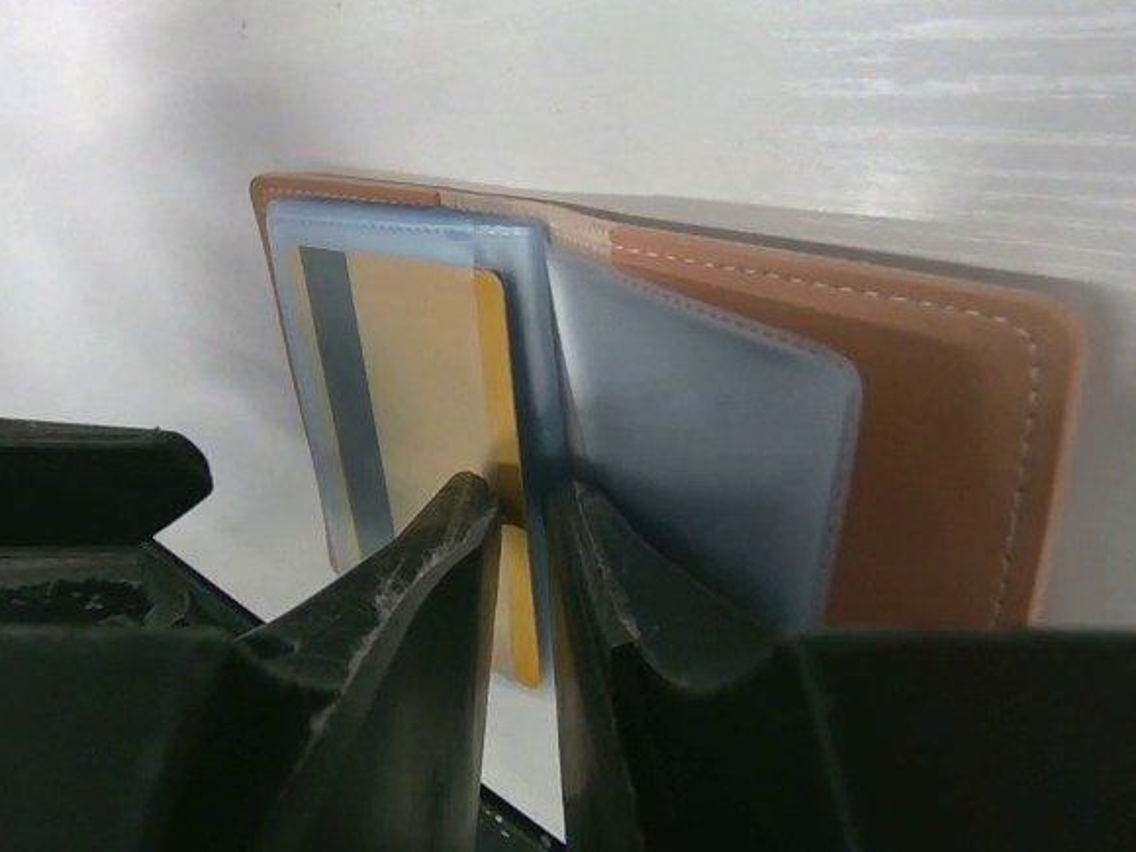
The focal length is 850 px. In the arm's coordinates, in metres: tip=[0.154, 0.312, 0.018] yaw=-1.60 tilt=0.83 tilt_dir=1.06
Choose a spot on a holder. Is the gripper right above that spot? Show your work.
Holder: pixel (931, 416)
Where the gripper would land: (525, 493)
Error right in the image ≈ 0.062 m
Error up in the image ≈ 0.042 m
Image right, in the arm's axes = (cos(yaw), sin(yaw)) = (cos(-1.60), sin(-1.60)) = (-0.029, -1.000)
Image up, in the arm's axes = (-sin(yaw), cos(yaw)) = (1.000, -0.029)
Move = error right × image right + error up × image up = 0.062 × (-0.029, -1.000) + 0.042 × (1.000, -0.029) = (0.040, -0.063) m
Goal = tip + move = (0.154, 0.312) + (0.040, -0.063) = (0.194, 0.249) m
Length of the move = √(0.040² + (-0.063)²) = 0.075 m
Lined up (within 0.02 m)? 0.075 ≥ 0.02, so no
